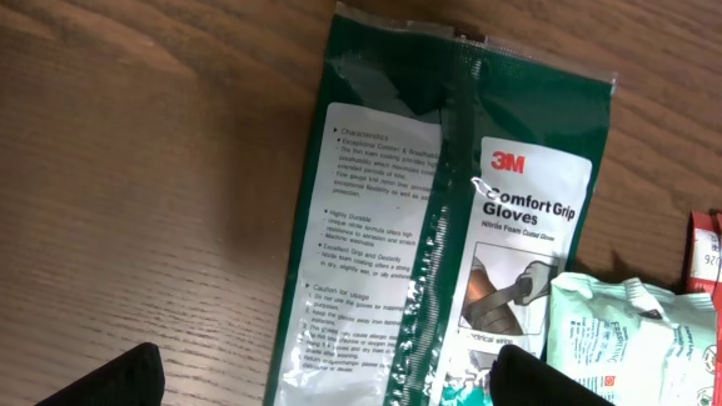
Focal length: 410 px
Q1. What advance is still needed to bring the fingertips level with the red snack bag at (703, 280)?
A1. Around 9.9 cm to go.

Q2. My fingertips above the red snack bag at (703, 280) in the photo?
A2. No.

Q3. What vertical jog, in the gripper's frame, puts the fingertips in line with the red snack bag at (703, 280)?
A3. The gripper should go 4.2 cm down.

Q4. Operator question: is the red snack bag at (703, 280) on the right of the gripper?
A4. yes

